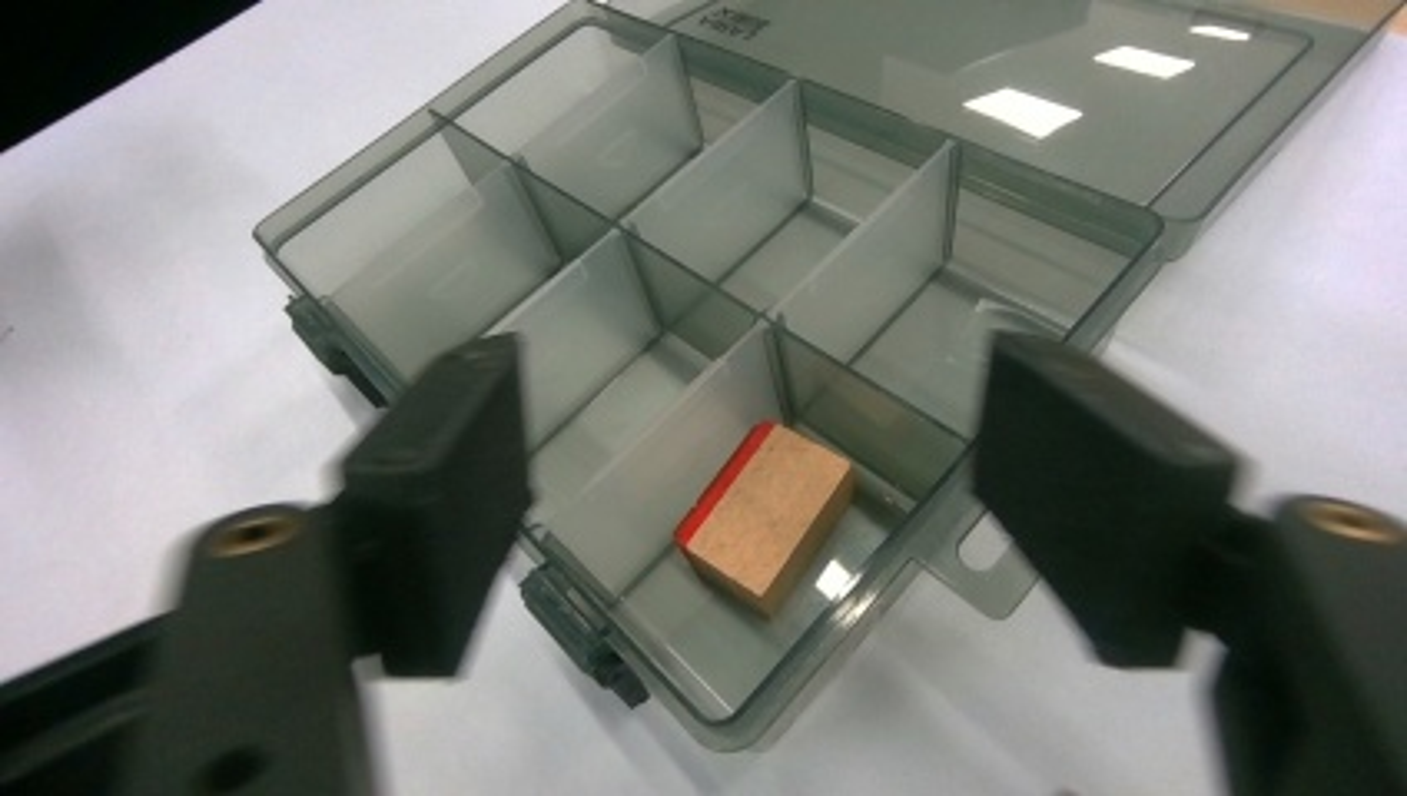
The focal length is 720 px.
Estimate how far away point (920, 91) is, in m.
0.240
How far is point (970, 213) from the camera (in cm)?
19.4
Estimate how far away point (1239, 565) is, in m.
0.063
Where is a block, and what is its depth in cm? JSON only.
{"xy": [764, 512], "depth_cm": 15.2}
